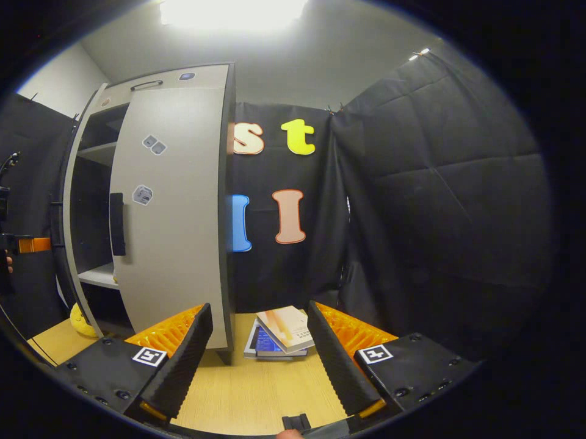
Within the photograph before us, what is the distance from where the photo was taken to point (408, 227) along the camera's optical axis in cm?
69.4

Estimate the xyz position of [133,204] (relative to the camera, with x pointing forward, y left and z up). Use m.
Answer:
(0.328, 0.351, 0.041)

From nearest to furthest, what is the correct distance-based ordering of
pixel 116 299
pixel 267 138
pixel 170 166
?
pixel 170 166 → pixel 116 299 → pixel 267 138

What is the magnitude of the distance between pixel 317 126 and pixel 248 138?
0.465 meters

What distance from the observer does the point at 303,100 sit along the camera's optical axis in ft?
3.661

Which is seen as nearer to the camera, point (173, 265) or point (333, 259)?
point (173, 265)

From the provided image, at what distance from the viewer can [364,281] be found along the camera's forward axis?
994mm

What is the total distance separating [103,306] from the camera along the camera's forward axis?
1.213ft

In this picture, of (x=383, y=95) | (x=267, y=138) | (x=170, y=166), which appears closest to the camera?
(x=170, y=166)

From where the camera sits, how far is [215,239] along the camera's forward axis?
40.5 cm

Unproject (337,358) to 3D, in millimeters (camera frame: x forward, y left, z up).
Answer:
(76, -28, -81)

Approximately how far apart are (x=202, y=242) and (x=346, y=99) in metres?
1.397

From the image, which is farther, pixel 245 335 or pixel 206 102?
pixel 245 335

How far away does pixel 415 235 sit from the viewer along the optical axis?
0.658m

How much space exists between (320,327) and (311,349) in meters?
0.687

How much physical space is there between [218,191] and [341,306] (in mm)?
1035

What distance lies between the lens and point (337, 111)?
1.173 meters

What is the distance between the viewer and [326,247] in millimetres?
1114

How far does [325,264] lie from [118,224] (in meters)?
1.031

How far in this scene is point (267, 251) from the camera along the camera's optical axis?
1.030 meters

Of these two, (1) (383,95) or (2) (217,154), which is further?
(1) (383,95)

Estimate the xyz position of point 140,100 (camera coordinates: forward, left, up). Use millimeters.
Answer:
(316, 394, 385)

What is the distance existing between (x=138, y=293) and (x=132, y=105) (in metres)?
0.580
